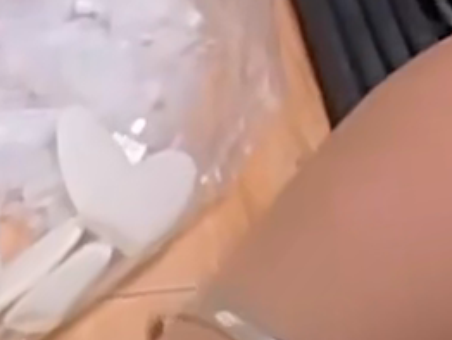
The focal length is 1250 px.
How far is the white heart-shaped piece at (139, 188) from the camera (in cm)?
41.8
